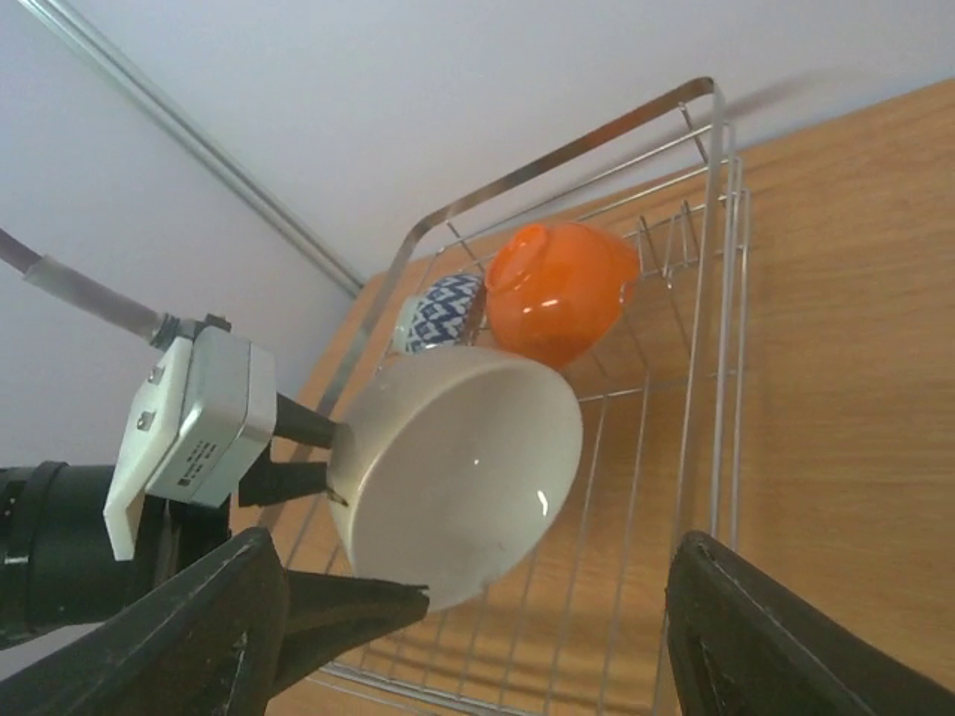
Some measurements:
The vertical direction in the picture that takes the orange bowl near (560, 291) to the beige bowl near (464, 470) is down.
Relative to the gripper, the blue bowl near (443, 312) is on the left.
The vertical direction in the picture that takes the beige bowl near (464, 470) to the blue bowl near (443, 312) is up.
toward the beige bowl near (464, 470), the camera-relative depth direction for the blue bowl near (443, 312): closer
